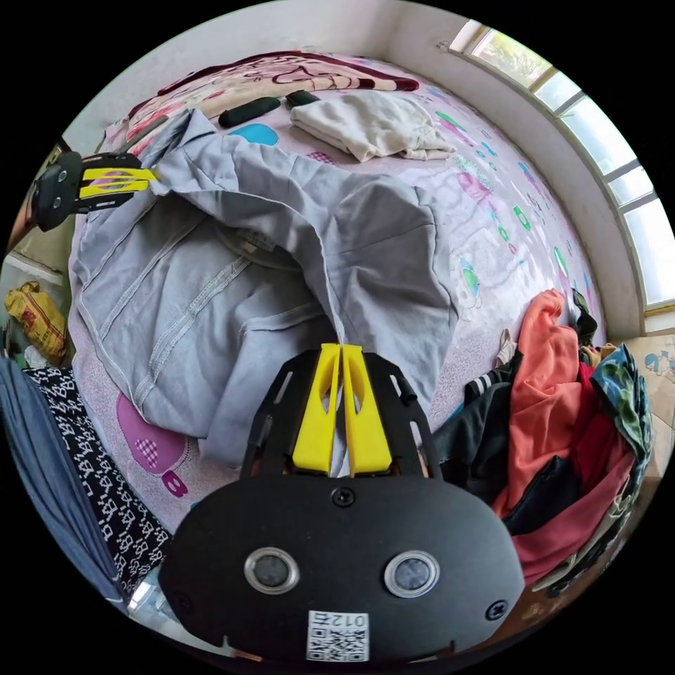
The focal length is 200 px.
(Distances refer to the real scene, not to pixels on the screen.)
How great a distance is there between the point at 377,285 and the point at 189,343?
257mm

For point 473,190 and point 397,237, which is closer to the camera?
point 397,237

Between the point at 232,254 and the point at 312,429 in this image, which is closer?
the point at 312,429

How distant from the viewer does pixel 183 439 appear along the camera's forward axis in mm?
203

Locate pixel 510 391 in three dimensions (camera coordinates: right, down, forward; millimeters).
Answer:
(317, 89, 274)

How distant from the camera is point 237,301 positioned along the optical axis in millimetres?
235

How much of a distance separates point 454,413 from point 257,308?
34.2cm

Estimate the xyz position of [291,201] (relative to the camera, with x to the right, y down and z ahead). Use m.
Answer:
(-0.068, -0.204, 0.235)

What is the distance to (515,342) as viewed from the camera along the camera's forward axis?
325mm

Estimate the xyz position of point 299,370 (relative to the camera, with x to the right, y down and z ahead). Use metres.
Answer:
(-0.019, 0.013, 0.094)

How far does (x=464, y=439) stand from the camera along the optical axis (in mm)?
249

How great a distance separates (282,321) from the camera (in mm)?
228

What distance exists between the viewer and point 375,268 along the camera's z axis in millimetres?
234

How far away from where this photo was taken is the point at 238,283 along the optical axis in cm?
23.5

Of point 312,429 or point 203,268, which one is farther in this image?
point 203,268

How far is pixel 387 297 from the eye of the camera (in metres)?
0.24

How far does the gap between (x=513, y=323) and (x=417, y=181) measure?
367 millimetres

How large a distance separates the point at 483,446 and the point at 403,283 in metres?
0.30

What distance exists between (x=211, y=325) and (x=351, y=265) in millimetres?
202

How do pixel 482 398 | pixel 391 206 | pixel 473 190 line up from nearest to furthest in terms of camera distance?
pixel 391 206 < pixel 482 398 < pixel 473 190

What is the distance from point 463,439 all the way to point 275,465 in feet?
1.02

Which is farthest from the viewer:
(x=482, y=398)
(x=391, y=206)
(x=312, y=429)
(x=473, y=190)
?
(x=473, y=190)

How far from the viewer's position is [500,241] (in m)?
0.34
